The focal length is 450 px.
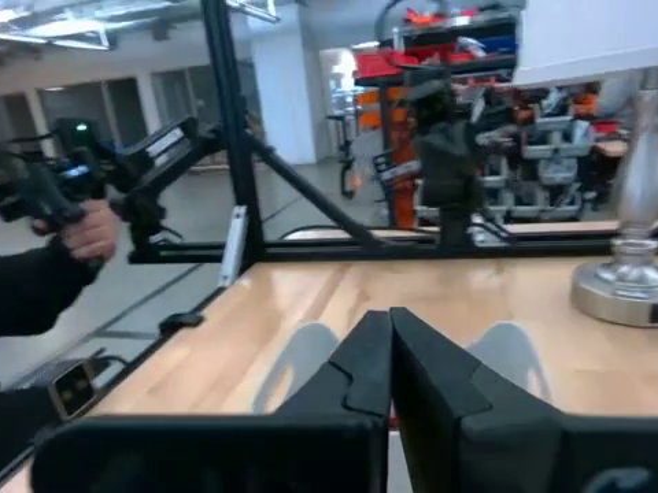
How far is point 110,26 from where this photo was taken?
4.917m

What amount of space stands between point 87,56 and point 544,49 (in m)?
5.713

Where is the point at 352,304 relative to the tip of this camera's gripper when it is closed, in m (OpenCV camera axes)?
(0.019, 0.060, 0.496)

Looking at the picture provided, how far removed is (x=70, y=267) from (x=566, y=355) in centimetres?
62.9

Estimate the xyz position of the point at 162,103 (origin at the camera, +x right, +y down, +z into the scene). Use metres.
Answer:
(-1.908, -1.644, 5.142)

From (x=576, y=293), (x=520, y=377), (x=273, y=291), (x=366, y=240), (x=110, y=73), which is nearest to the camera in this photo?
(x=520, y=377)

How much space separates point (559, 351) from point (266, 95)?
16.727 feet

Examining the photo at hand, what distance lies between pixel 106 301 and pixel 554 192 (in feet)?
9.038

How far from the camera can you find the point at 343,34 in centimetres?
485.1

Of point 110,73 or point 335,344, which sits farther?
point 110,73

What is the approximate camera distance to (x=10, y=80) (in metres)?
4.924

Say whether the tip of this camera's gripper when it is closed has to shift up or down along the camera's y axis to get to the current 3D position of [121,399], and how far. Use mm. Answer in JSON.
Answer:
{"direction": "down", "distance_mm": 137}

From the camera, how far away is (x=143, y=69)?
5.044 m

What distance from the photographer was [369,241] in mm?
757

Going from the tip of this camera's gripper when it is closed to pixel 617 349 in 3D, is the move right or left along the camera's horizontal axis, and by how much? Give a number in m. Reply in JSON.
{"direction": "right", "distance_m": 0.278}

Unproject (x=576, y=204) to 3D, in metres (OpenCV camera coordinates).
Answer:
(1.204, -0.203, 2.107)

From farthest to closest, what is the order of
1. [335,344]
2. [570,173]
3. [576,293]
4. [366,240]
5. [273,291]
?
1. [570,173]
2. [366,240]
3. [273,291]
4. [576,293]
5. [335,344]

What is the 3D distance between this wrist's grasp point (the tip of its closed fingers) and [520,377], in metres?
0.266

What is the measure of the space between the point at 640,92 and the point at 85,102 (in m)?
5.736

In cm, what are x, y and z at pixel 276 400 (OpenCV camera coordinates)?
(-4.2, 12.2, 35.1)

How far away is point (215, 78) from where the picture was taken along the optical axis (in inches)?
28.87

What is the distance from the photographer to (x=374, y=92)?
2583mm

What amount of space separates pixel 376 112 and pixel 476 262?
6.954 ft

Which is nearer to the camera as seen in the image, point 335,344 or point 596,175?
point 335,344

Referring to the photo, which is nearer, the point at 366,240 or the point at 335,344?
the point at 335,344

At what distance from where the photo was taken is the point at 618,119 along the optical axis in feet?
6.638

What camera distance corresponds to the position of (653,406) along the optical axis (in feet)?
1.163
